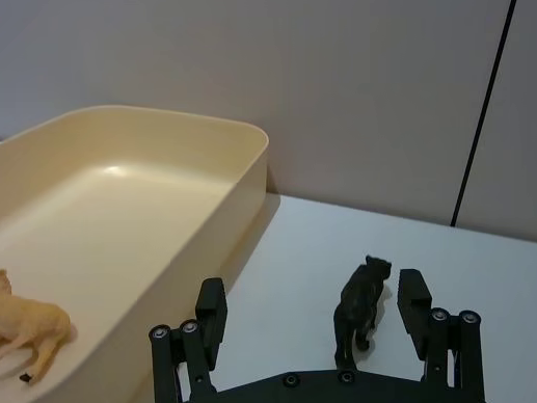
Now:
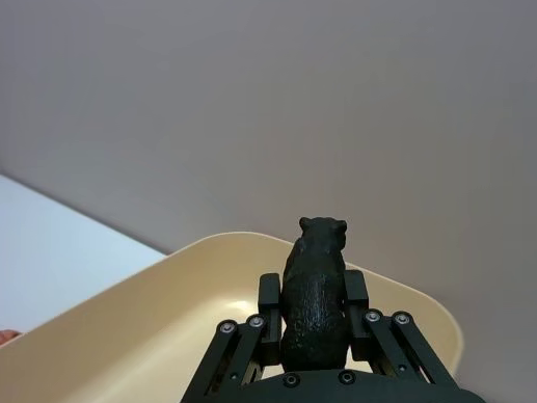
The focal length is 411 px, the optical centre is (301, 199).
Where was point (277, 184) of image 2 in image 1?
[125, 59]
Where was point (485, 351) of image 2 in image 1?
[296, 158]
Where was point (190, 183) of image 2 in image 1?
[50, 74]
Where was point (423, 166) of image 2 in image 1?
[227, 22]
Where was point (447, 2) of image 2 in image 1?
out of view
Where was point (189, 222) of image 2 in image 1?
[57, 113]
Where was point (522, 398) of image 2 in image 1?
[325, 185]
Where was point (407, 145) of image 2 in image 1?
[213, 7]
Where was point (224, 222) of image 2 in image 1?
[89, 105]
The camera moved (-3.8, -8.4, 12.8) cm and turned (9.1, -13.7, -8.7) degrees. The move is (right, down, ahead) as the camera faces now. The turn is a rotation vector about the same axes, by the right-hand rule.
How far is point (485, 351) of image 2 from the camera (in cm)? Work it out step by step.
Same point in image 1: (296, 158)
Lens distortion: small
With the camera's turn undone = (296, 158) rotated by (-9.1, 13.7, 8.7) degrees = (397, 231)
Disparity in y = 231 - 351 = -120 px
Pixels from centre = 231 - 199 = 32 px
Depth = (focal length * move down - pixels from centre * move ahead) / disparity = (411 * (-8.4) - 32 * 12.8) / (-120) = (-3452.4 - 409.6) / (-120) = -3862 / (-120) = 32.2 cm
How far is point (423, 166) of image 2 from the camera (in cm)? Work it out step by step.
Same point in image 1: (227, 22)
Lens distortion: small
With the camera's turn undone = (227, 22) rotated by (-9.1, 13.7, 8.7) degrees = (348, 95)
Disparity in x = 348 - 423 = -75 px
Pixels from centre = 348 - 301 = 47 px
Depth = (focal length * move right - pixels from centre * move ahead) / disparity = (411 * (-3.8) - 47 * 12.8) / (-75) = (-1561.8 - 601.6) / (-75) = -2163.4 / (-75) = 28.8 cm
